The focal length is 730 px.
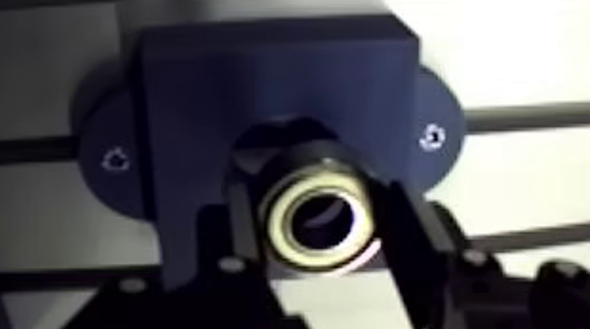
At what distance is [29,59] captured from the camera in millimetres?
203

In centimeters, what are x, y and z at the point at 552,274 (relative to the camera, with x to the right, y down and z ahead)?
(5.1, 2.2, 13.7)

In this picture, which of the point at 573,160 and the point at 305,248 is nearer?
the point at 305,248

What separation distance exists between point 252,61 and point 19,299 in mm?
124

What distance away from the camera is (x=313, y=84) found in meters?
0.194

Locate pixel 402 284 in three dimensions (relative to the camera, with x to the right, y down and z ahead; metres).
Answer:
(0.025, 0.027, 0.163)

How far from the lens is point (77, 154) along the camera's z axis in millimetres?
223

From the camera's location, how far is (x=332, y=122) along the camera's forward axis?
0.201 metres

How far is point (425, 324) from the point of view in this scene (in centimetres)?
15.2

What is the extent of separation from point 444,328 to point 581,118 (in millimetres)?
143

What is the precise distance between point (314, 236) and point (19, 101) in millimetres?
98

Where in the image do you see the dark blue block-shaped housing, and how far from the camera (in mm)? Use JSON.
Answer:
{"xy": [210, 99], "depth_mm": 191}

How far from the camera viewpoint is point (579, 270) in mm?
138

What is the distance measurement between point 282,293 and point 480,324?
0.483ft

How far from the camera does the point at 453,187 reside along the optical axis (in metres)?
0.247

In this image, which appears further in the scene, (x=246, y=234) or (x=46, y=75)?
(x=46, y=75)

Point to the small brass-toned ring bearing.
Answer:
(320, 213)

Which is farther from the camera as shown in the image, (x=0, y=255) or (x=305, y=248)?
(x=0, y=255)

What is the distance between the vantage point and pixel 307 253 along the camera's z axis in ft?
0.593
